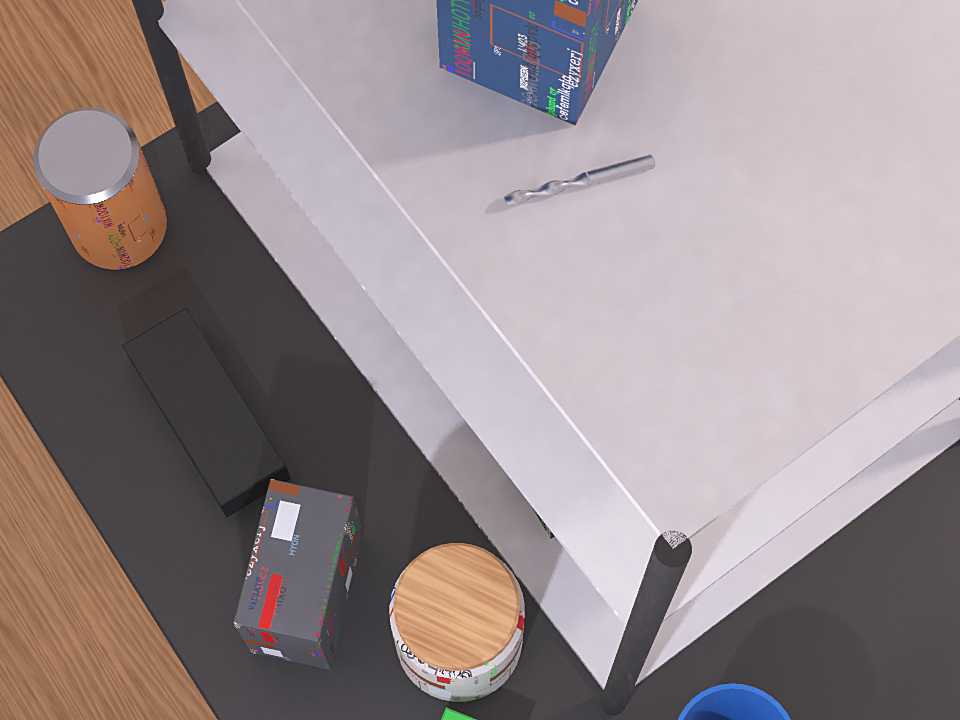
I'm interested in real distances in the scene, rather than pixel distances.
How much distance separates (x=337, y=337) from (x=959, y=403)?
411 mm

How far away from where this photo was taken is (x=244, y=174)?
1.37 metres

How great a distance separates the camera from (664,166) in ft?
2.99

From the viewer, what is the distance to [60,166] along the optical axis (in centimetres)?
124.8

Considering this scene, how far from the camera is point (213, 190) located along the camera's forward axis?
137.5 cm

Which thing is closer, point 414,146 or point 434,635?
point 414,146

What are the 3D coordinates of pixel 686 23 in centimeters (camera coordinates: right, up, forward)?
(9.6, 15.6, 93.4)

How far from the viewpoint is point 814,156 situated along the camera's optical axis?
0.91 meters

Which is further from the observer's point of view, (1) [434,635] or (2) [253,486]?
(2) [253,486]

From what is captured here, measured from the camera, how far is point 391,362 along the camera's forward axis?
4.360 ft

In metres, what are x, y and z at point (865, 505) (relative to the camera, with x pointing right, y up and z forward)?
(0.249, -0.094, 1.297)

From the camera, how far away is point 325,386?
133.1 cm

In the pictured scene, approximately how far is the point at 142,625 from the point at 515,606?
112.2 cm

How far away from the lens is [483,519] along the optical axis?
51.00 inches

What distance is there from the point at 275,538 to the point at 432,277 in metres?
0.20

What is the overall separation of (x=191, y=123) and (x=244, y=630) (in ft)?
1.10
